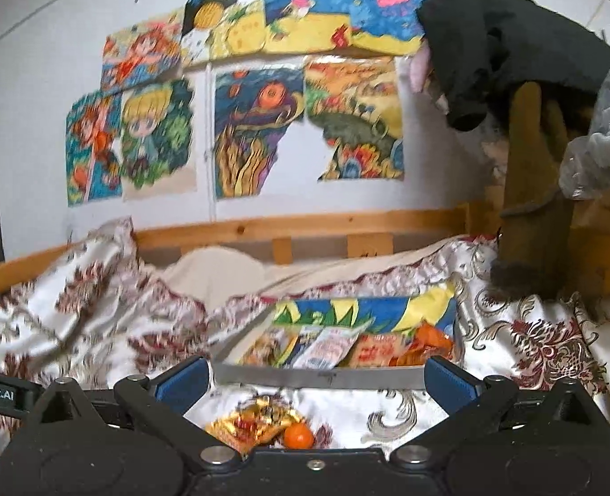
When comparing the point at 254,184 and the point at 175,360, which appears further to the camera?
the point at 254,184

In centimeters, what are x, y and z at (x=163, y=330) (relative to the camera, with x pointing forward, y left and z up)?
(57.2, 26.7, -15.0)

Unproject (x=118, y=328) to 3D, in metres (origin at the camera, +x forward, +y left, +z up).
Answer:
(0.559, 0.361, -0.146)

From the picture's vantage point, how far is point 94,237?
27.56 inches

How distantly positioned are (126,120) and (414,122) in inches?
33.96

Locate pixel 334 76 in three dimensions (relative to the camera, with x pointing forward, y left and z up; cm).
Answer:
(84.9, -7.7, 48.4)

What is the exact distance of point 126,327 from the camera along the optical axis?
547 mm

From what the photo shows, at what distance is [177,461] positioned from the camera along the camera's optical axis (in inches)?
1.89

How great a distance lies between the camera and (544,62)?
380mm

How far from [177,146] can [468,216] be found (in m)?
0.831

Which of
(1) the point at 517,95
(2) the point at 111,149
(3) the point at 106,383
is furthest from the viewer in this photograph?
(2) the point at 111,149

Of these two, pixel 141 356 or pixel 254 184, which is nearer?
pixel 141 356

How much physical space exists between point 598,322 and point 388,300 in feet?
1.253

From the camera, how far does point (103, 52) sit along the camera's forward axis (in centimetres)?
85.2

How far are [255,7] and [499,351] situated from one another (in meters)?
1.059

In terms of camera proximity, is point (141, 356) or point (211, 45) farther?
point (211, 45)

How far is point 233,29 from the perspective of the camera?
82.2cm

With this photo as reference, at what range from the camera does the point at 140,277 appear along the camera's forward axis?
725 mm

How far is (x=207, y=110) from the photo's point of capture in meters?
0.877

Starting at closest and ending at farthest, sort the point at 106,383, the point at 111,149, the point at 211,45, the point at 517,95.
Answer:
the point at 106,383 < the point at 517,95 < the point at 211,45 < the point at 111,149

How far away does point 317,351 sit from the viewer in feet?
1.514

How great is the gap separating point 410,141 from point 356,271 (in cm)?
40.7

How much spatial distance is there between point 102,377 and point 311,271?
51.0 cm
